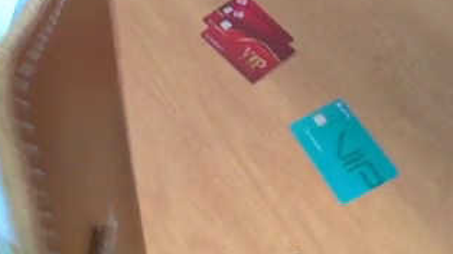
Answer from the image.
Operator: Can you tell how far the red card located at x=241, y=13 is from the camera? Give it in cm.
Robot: 58.1 cm
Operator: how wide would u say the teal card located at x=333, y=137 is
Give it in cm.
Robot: 5.3 cm
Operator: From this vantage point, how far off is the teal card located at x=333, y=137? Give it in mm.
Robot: 482 mm
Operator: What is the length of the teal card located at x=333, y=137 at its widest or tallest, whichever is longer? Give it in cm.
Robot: 8.1 cm
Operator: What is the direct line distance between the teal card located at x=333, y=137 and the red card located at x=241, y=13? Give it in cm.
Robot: 16.7 cm
